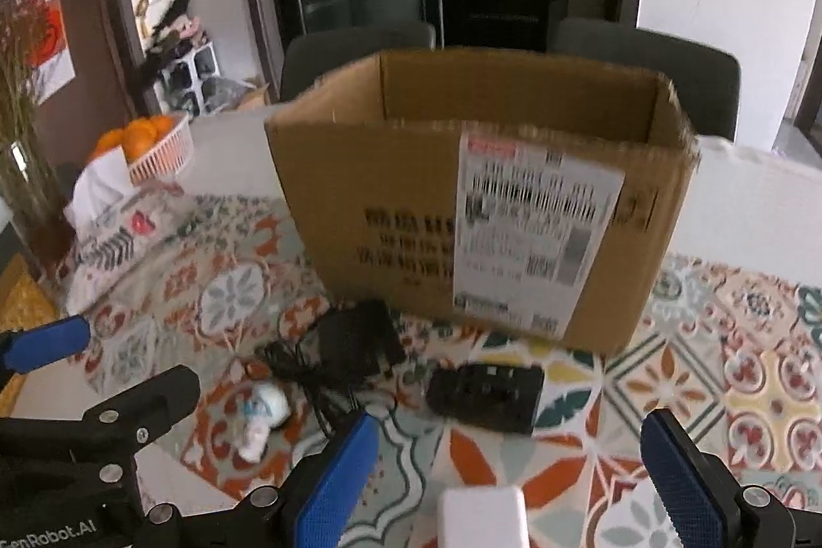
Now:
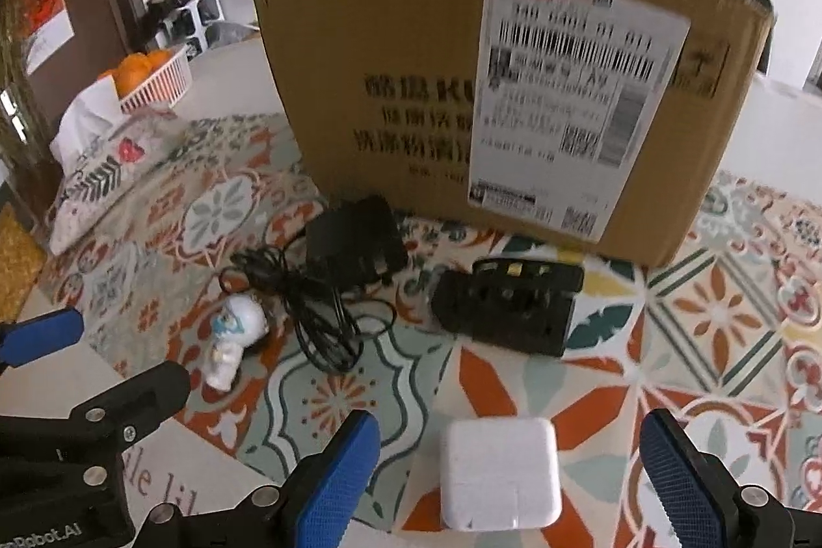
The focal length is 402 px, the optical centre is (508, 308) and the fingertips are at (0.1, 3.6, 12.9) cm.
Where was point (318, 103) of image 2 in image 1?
[325, 224]
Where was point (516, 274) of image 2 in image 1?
[493, 374]
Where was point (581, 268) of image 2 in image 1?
[543, 368]
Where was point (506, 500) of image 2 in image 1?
[487, 547]
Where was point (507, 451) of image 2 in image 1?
[487, 510]
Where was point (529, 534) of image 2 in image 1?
out of view
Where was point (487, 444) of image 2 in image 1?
[472, 505]
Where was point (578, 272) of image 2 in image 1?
[540, 373]
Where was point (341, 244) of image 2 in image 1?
[348, 342]
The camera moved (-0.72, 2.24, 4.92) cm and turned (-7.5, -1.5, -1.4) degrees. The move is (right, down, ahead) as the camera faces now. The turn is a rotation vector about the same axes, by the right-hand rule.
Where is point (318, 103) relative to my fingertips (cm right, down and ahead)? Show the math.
Match in image 1: (325, 224)
Lens distortion: too large to triangulate
Depth by eye: about 17.8 cm
Right of the camera: about -10.2 cm
Down from the camera: about -11.0 cm
From the fingertips = (right, down, depth) - fingertips = (-10.2, -11.0, 17.8) - (0.1, 3.6, 12.9) = (-10.3, -14.6, 4.9) cm
Between the fingers? no
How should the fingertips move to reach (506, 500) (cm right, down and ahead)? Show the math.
Match in image 1: (487, 547)
Lens distortion: too large to triangulate
Depth by eye: about 13.3 cm
Right of the camera: about -0.1 cm
Down from the camera: about 6.9 cm
From the fingertips = (right, down, depth) - fingertips = (-0.1, 6.9, 13.3) - (0.1, 3.6, 12.9) = (-0.2, 3.3, 0.4) cm
Between the fingers? no
